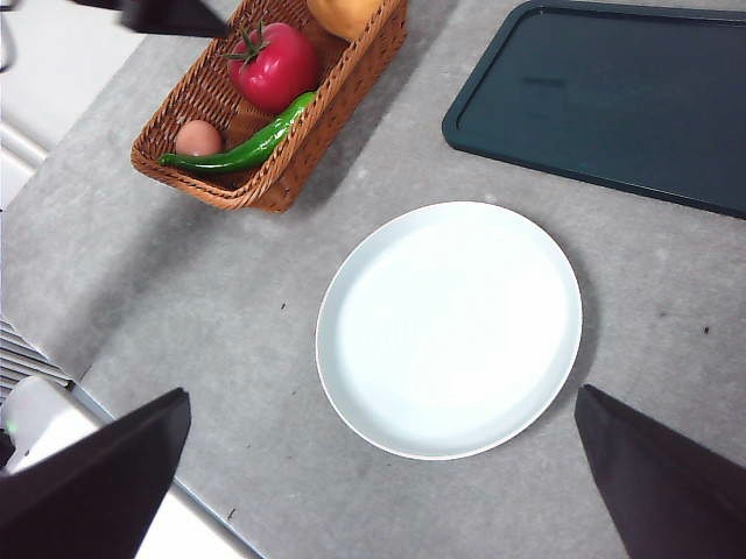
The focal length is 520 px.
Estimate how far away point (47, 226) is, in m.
0.642
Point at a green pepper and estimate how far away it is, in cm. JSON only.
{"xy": [258, 148], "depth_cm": 49.0}
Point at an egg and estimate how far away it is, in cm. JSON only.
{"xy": [198, 139], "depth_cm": 54.0}
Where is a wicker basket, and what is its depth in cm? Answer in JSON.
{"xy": [205, 96], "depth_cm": 56.7}
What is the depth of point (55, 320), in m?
0.551
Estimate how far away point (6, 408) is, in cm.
50.4
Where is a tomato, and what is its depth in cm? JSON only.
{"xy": [273, 63], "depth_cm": 49.0}
